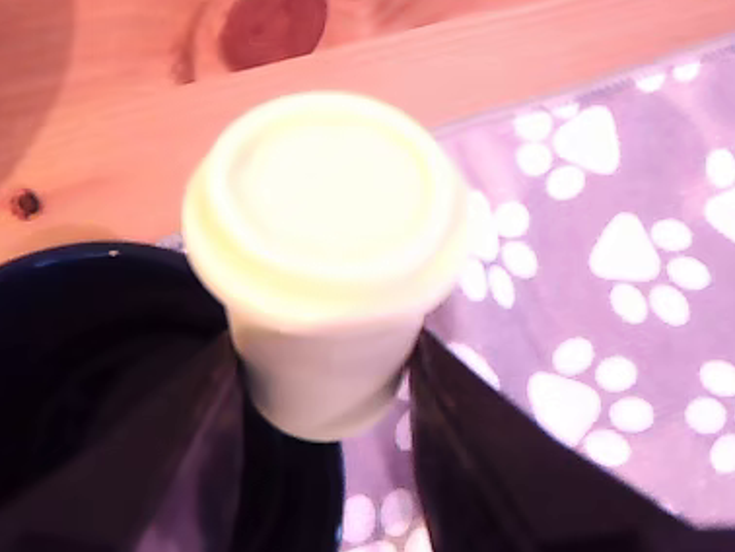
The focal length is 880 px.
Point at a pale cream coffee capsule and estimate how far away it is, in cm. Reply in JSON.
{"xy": [325, 224], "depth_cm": 9.5}
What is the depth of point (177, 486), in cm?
9.4
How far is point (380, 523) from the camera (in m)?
0.210
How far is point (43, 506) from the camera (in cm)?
8.5
